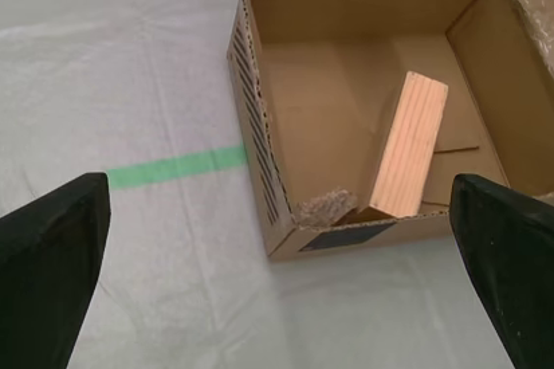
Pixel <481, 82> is 1.1 in above the table.
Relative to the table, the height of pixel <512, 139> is 1.3 in.
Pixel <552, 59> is 4.4 in above the table.
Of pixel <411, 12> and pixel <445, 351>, pixel <445, 351> is lower.
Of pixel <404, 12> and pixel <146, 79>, pixel <404, 12> is higher.
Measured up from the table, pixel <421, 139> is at 2.7 in.
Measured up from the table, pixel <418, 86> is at 2.8 in.
